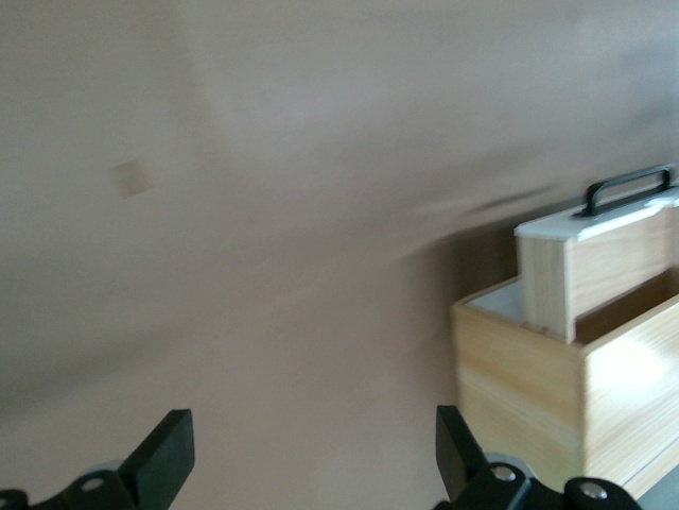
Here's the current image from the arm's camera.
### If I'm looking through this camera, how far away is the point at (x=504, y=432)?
57.0 cm or so.

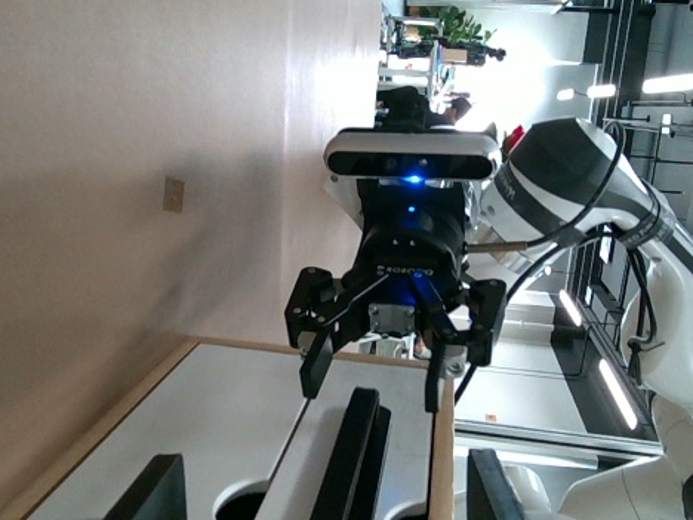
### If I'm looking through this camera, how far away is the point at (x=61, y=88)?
28.1 cm or so.

